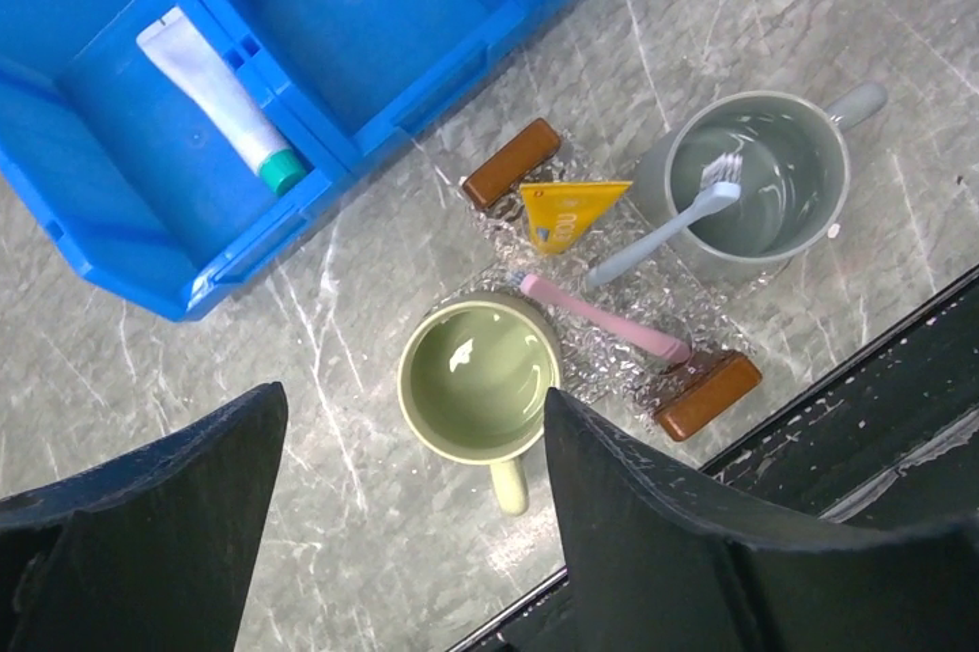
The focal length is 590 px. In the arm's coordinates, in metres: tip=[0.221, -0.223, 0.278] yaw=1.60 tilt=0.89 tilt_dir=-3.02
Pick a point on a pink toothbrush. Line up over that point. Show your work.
Pink toothbrush: at (657, 342)
Spot straight below the gripper: (470, 355)
Offset right in the image ≈ 0.113 m
Offset up in the image ≈ 0.012 m
Image right, in the arm's axes = (cos(yaw), sin(yaw)) = (cos(1.60), sin(1.60)) = (-0.029, 1.000)
Image up, in the arm's axes = (-sin(yaw), cos(yaw)) = (-1.000, -0.029)
Move = offset right × image right + offset up × image up = 0.113 × (-0.029, 1.000) + 0.012 × (-1.000, -0.029) = (-0.015, 0.113) m
New position = tip + move = (0.221, -0.223) + (-0.015, 0.113) = (0.206, -0.110) m
Distance to move = √((-0.015)² + 0.113²) = 0.114 m
Lined up before the move (within 0.02 m)? 0.114 ≥ 0.02, so no
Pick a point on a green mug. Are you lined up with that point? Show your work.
Green mug: at (480, 353)
Spot straight below the gripper: (470, 355)
Offset right in the image ≈ 0.007 m
Offset up in the image ≈ 0.002 m
Image right, in the arm's axes = (cos(yaw), sin(yaw)) = (cos(1.60), sin(1.60)) = (-0.029, 1.000)
Image up, in the arm's axes = (-sin(yaw), cos(yaw)) = (-1.000, -0.029)
Move = offset right × image right + offset up × image up = 0.007 × (-0.029, 1.000) + 0.002 × (-1.000, -0.029) = (-0.002, 0.007) m
New position = tip + move = (0.221, -0.223) + (-0.002, 0.007) = (0.219, -0.216) m
Distance to move = √((-0.002)² + 0.007²) = 0.007 m
Lined up (within 0.02 m)? 0.007 < 0.02, so yes
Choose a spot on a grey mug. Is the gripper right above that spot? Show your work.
Grey mug: at (762, 122)
Spot straight below the gripper: (470, 355)
Offset right in the image ≈ 0.168 m
Offset up in the image ≈ 0.138 m
Image right, in the arm's axes = (cos(yaw), sin(yaw)) = (cos(1.60), sin(1.60)) = (-0.029, 1.000)
Image up, in the arm's axes = (-sin(yaw), cos(yaw)) = (-1.000, -0.029)
Move = offset right × image right + offset up × image up = 0.168 × (-0.029, 1.000) + 0.138 × (-1.000, -0.029) = (-0.143, 0.164) m
New position = tip + move = (0.221, -0.223) + (-0.143, 0.164) = (0.078, -0.059) m
Distance to move = √((-0.143)² + 0.164²) = 0.218 m
Lined up (within 0.02 m)? 0.218 ≥ 0.02, so no
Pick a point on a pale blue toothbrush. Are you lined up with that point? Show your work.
Pale blue toothbrush: at (717, 196)
Spot straight below the gripper: (470, 355)
Offset right in the image ≈ 0.099 m
Offset up in the image ≈ 0.067 m
Image right, in the arm's axes = (cos(yaw), sin(yaw)) = (cos(1.60), sin(1.60)) = (-0.029, 1.000)
Image up, in the arm's axes = (-sin(yaw), cos(yaw)) = (-1.000, -0.029)
Move = offset right × image right + offset up × image up = 0.099 × (-0.029, 1.000) + 0.067 × (-1.000, -0.029) = (-0.070, 0.097) m
New position = tip + move = (0.221, -0.223) + (-0.070, 0.097) = (0.151, -0.126) m
Distance to move = √((-0.070)² + 0.097²) = 0.120 m
Lined up (within 0.02 m)? 0.120 ≥ 0.02, so no
